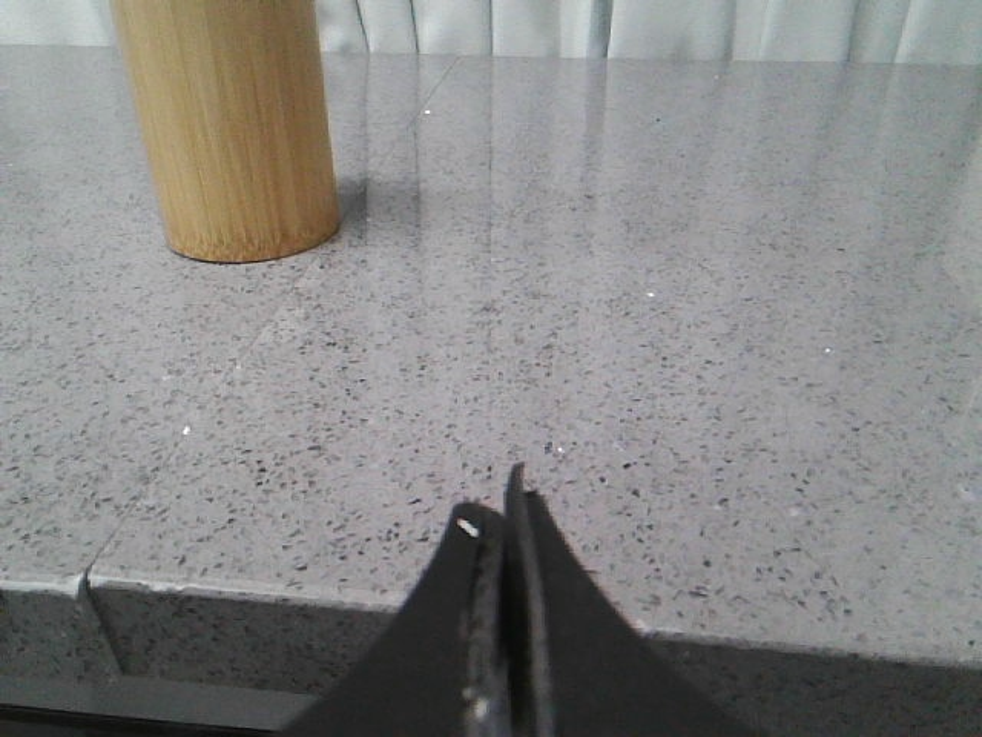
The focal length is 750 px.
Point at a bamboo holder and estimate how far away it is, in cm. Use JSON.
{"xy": [232, 125], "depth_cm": 30.5}
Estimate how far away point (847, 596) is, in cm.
18.1
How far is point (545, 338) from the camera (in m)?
0.28
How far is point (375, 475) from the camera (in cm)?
21.7
